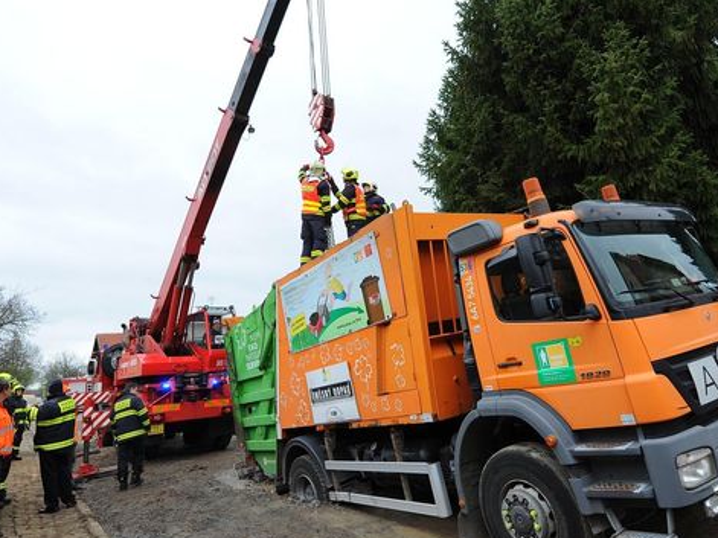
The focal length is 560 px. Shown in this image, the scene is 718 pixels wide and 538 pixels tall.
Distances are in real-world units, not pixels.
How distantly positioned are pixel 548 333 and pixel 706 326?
3.46 ft

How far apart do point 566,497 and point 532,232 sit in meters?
1.75

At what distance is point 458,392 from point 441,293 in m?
0.84

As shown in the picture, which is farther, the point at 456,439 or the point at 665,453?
the point at 456,439

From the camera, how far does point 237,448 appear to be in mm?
12171

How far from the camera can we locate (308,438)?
6.41 meters

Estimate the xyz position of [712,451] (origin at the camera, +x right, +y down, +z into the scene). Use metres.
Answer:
(2.11, 1.09, 3.25)

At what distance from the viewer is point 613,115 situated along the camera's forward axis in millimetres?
6148

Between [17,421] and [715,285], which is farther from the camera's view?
[17,421]

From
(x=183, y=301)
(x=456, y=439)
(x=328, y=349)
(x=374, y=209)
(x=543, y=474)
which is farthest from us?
(x=183, y=301)

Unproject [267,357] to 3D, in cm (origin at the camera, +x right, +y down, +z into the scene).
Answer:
(-116, 113, 725)

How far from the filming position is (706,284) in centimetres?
397

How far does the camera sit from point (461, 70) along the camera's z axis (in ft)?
27.3

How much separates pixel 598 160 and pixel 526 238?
3464mm

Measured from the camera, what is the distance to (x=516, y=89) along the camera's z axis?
746cm

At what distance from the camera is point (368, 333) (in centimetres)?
503

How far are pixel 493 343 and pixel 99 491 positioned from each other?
24.4 ft

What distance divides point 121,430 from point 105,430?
4194 millimetres

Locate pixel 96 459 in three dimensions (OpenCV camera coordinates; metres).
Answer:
(-5.81, 4.23, 12.84)

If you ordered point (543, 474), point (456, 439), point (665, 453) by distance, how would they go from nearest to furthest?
point (665, 453)
point (543, 474)
point (456, 439)

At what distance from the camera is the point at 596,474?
3.50 meters

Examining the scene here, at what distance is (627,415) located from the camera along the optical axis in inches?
130
